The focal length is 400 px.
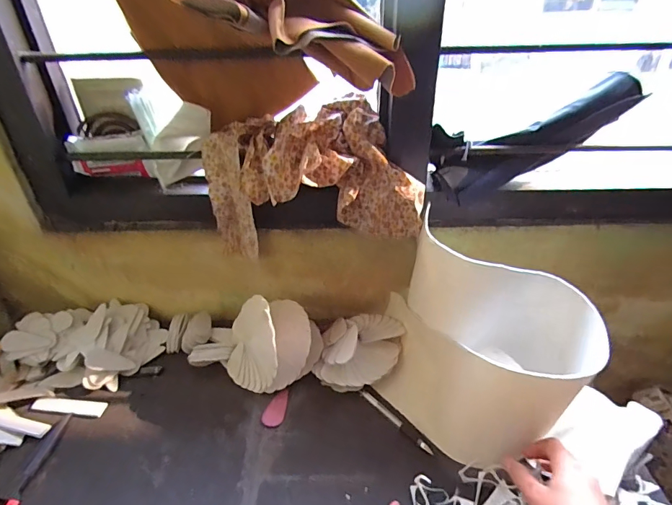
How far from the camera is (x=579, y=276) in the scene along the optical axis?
68.6 centimetres

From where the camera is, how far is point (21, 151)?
57.8 cm

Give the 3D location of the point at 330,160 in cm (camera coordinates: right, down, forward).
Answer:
(-0.7, -12.3, 53.9)

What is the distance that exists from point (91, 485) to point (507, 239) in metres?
0.674

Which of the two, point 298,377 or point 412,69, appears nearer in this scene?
point 412,69

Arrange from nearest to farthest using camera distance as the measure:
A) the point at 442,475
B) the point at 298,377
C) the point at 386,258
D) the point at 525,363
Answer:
the point at 442,475, the point at 525,363, the point at 298,377, the point at 386,258

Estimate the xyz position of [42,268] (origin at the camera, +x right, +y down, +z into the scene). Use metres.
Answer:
(-0.494, 0.027, 0.677)

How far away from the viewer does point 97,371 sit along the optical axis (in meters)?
0.611

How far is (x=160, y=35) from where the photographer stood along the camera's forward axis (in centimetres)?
52.6

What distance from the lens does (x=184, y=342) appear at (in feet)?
2.194

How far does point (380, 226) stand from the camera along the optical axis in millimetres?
641

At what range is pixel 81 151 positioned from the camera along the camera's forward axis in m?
0.621

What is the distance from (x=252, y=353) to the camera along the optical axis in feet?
1.910

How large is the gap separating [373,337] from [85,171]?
52.3 centimetres

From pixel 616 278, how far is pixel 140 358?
818 mm

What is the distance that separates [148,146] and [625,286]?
32.87 inches

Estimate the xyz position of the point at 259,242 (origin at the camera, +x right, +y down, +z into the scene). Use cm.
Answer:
(-12.3, -1.7, 64.4)

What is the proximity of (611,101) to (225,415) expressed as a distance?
0.720 meters

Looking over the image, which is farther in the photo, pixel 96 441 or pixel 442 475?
pixel 96 441

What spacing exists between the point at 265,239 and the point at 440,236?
28.1 cm

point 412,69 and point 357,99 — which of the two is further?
point 357,99

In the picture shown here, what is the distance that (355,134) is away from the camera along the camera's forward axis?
56.4 cm

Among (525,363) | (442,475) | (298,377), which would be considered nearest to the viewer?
(442,475)
